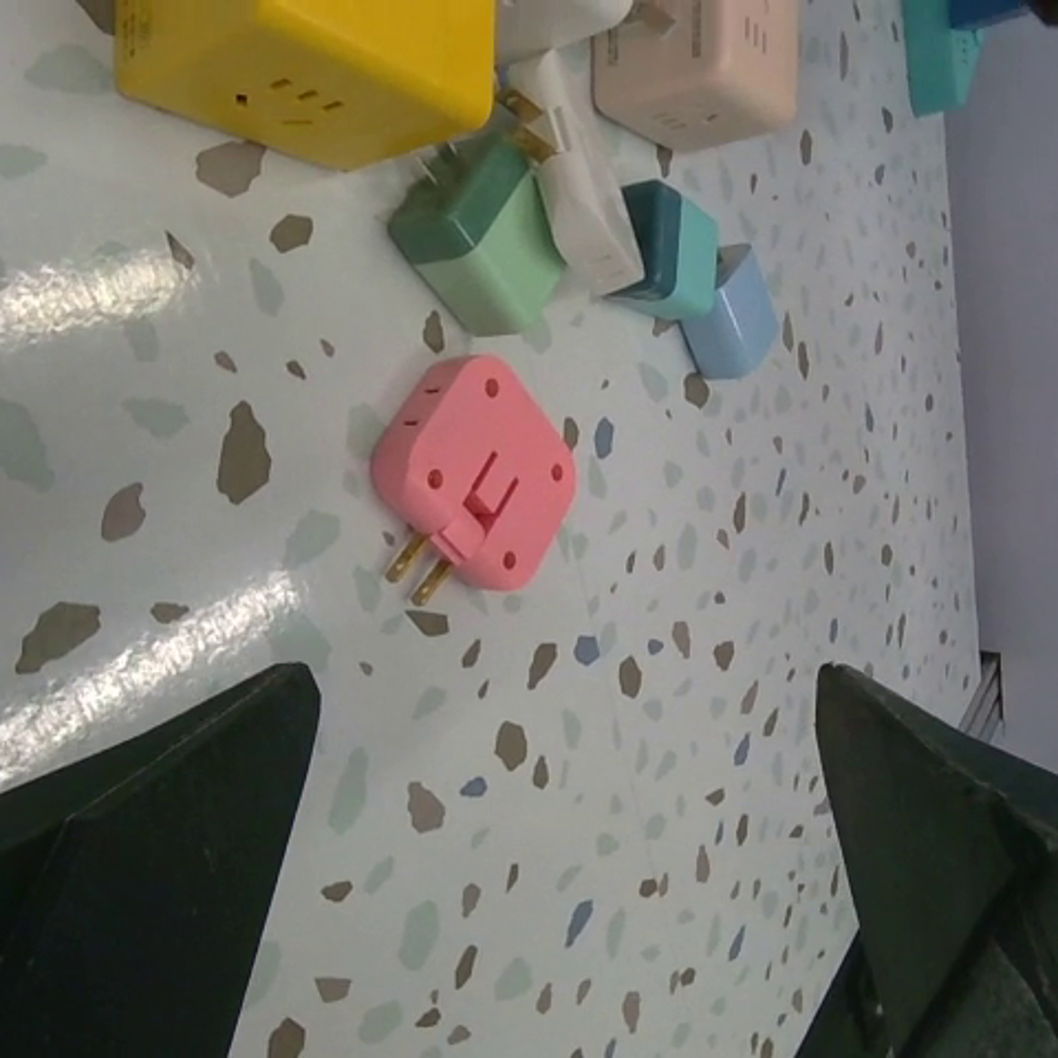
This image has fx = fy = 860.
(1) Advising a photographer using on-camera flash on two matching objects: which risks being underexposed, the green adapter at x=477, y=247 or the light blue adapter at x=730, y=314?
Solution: The light blue adapter
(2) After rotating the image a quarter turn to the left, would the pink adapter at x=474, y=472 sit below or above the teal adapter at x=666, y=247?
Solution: Below
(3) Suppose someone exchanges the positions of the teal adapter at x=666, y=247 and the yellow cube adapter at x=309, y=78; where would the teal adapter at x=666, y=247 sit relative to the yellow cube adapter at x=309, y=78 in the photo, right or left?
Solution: Left
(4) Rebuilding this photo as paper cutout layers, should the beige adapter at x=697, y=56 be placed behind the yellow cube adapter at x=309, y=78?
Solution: Yes
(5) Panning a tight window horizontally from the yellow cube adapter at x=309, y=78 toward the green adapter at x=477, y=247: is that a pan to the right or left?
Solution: Right
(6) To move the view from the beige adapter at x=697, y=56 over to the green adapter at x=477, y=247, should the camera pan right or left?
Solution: Left
